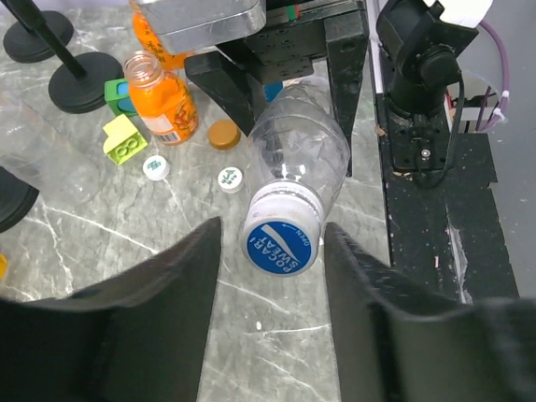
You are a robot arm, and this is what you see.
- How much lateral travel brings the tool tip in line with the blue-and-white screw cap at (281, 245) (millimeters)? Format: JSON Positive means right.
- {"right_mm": 4}
